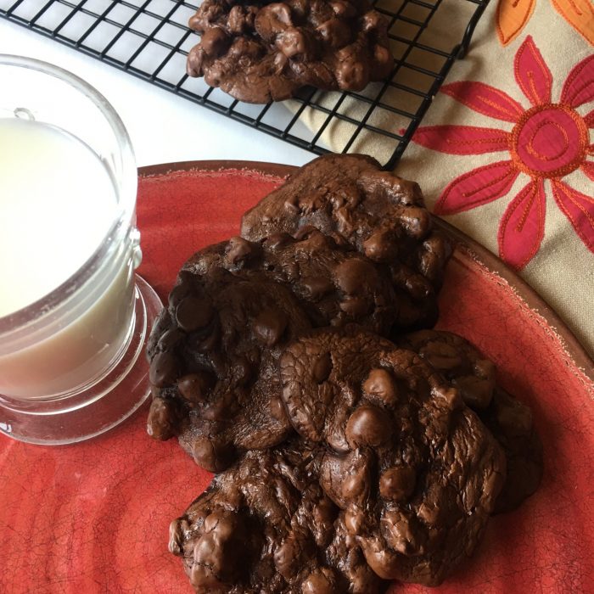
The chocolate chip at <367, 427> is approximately 1.2cm in width.
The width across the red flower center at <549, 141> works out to 3.4cm.
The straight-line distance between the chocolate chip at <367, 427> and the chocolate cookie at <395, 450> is 1.2cm.
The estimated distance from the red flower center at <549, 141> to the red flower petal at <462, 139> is 3.6cm.
